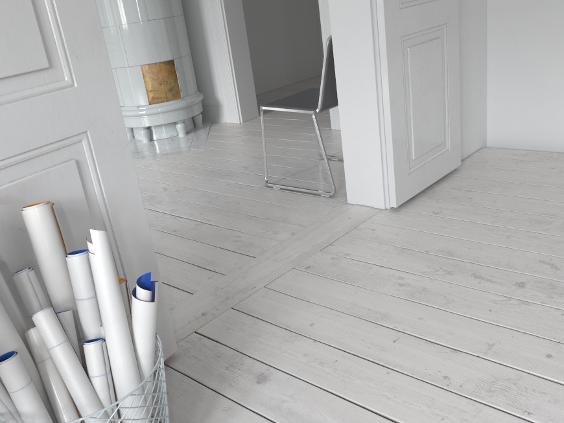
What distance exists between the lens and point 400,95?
256cm

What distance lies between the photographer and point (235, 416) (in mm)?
1529

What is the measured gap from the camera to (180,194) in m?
3.37

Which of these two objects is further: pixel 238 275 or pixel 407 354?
pixel 238 275

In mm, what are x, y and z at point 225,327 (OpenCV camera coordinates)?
(-191, 395, 1947)

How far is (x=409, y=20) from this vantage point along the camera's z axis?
2.52m

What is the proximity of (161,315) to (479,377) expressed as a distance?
93cm

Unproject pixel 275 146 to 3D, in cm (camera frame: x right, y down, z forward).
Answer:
(-4, -47, 413)

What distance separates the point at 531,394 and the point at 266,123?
3689 millimetres

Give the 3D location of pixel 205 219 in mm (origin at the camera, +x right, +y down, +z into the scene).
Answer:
(-392, 43, 2921)

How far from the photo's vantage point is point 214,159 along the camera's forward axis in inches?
158

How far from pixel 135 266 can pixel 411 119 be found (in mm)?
1565

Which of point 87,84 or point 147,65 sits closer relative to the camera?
point 87,84

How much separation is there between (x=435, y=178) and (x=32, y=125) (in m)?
2.10

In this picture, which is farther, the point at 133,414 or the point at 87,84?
the point at 87,84

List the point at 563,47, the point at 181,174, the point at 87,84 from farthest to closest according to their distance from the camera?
the point at 181,174 → the point at 563,47 → the point at 87,84

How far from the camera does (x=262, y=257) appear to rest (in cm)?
242

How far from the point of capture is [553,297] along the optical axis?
187 centimetres

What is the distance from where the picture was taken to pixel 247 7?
5.96 meters

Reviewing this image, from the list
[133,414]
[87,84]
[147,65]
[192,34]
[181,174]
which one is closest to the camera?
[133,414]

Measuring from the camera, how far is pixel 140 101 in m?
4.63

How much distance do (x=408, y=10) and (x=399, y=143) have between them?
0.57 m

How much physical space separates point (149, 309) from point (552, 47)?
8.92ft
